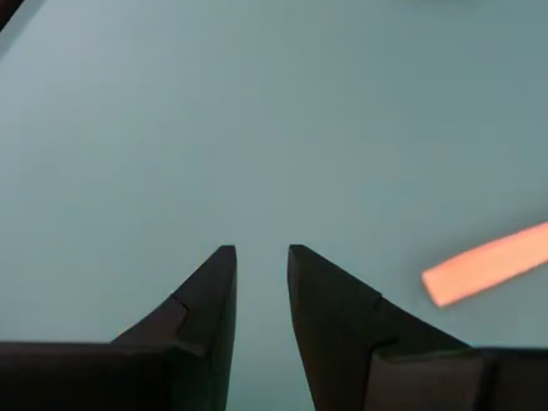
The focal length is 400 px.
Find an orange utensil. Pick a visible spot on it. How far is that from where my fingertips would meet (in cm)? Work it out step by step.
Where the fingertips would meet: pixel (260, 261), depth: about 11.0 cm
Orange utensil: pixel (506, 257), depth: about 20.7 cm
Ahead = object depth - fingertip depth = 20.7 - 11.0 = 9.7 cm
Right of the fingertips: about 13.7 cm
Down from the fingertips: about 1.5 cm
Distance = sqrt(ahead^2 + right^2 + down^2) = sqrt(9.7^2 + 13.7^2 + 1.5^2) = 16.9 cm
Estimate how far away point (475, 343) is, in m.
0.21
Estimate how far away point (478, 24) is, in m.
0.25
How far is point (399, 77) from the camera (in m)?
0.26
